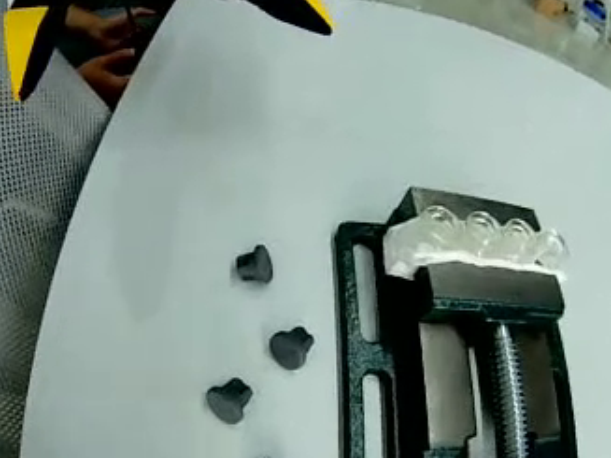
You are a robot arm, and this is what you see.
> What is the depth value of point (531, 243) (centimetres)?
Roughly 16.9 cm.
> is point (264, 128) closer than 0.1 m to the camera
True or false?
False.
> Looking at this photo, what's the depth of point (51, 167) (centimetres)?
Roughly 22.5 cm.
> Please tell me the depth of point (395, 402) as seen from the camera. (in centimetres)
Roughly 16.0 cm.
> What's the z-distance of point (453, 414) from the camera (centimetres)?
Roughly 14.2 cm.
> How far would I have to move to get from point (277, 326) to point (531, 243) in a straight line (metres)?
Roughly 0.130 m.
